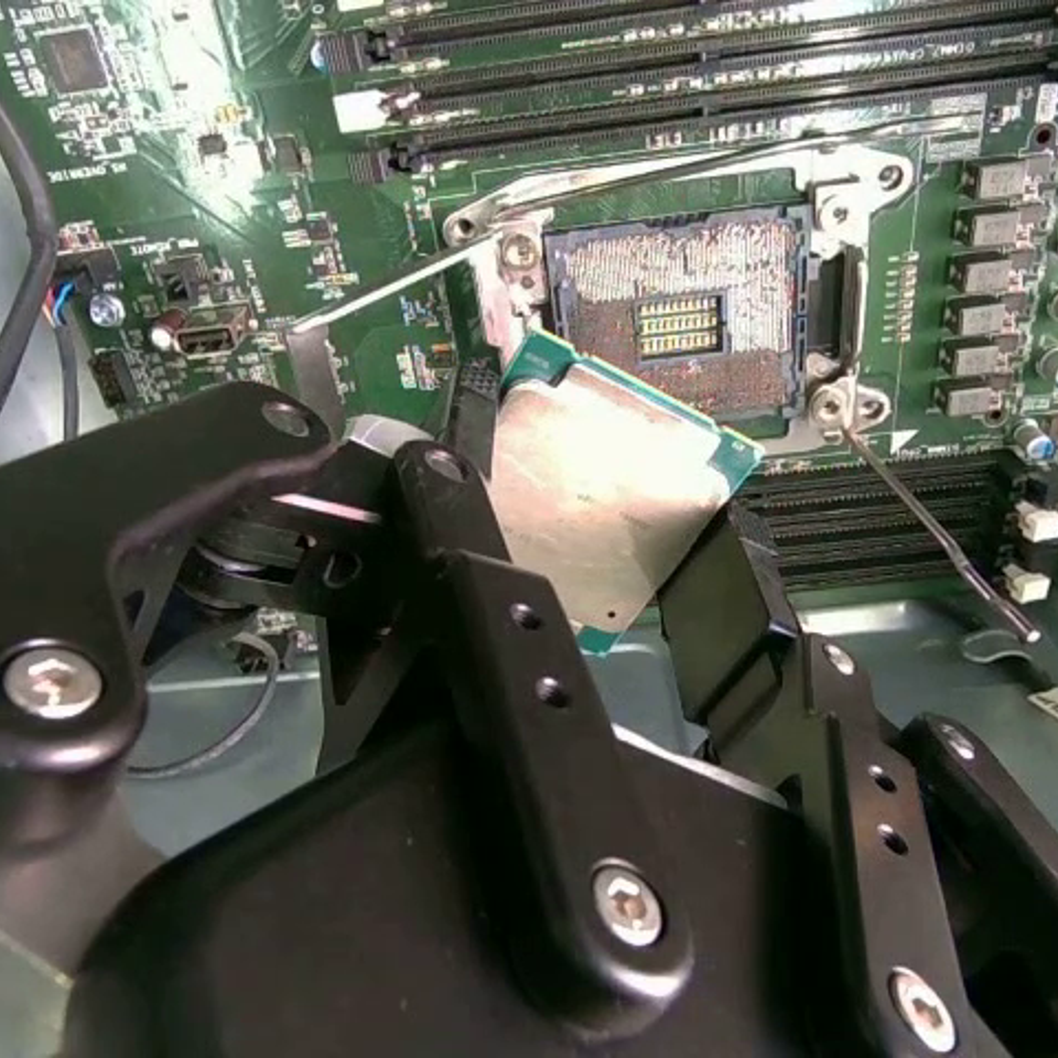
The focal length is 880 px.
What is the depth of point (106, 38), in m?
0.175
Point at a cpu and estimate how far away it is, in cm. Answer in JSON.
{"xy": [596, 463], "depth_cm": 14.6}
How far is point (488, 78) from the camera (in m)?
0.175
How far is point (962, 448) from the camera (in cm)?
22.5
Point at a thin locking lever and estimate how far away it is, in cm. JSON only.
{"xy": [964, 567], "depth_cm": 22.9}
